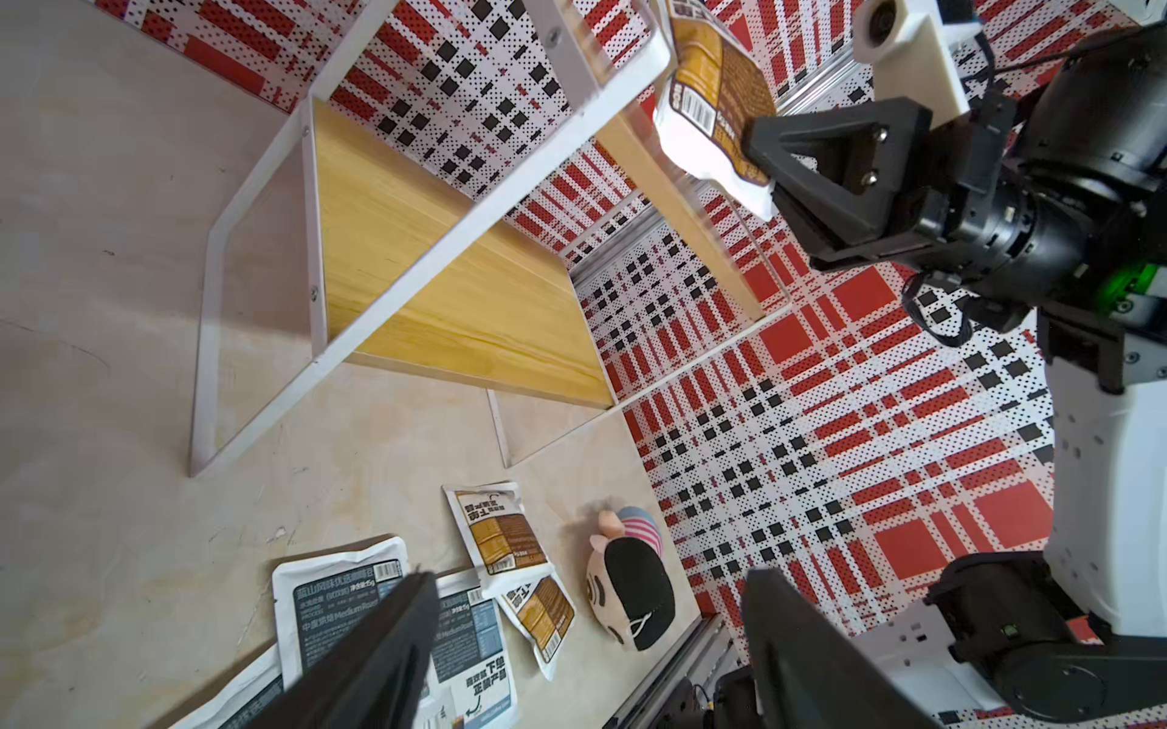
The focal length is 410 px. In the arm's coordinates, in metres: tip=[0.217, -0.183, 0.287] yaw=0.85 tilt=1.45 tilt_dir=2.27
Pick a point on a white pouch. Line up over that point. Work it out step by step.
White pouch: at (508, 557)
Going straight down, the gripper lands: below the picture
Error right in the picture ~ 0.165 m
Error up in the picture ~ 0.154 m
Picture right, in the arm's axes = (cos(yaw), sin(yaw)) = (cos(0.85), sin(0.85)) = (0.660, 0.751)
Picture up, in the arm's axes = (-sin(yaw), cos(yaw)) = (-0.751, 0.660)
Move = error right * picture right + error up * picture up = 0.165 * (0.660, 0.751) + 0.154 * (-0.751, 0.660) = (-0.007, 0.226) m
Target = tip + move = (0.217, -0.183) + (-0.007, 0.226) = (0.210, 0.043) m
Length of the move = sqrt((-0.007)**2 + 0.226**2) = 0.226 m
Lined up before moving (within 0.02 m)? 0.226 >= 0.02, so no
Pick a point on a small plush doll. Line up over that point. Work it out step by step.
Small plush doll: at (629, 588)
Going straight down, the gripper lands: below the picture
Error right in the picture ~ 0.320 m
Error up in the picture ~ 0.173 m
Picture right, in the arm's axes = (cos(yaw), sin(yaw)) = (cos(0.85), sin(0.85)) = (0.660, 0.751)
Picture up, in the arm's axes = (-sin(yaw), cos(yaw)) = (-0.751, 0.660)
Move = error right * picture right + error up * picture up = 0.320 * (0.660, 0.751) + 0.173 * (-0.751, 0.660) = (0.081, 0.355) m
Target = tip + move = (0.217, -0.183) + (0.081, 0.355) = (0.298, 0.172) m
Length of the move = sqrt(0.081**2 + 0.355**2) = 0.364 m
Lined up before moving (within 0.02 m)? 0.364 >= 0.02, so no
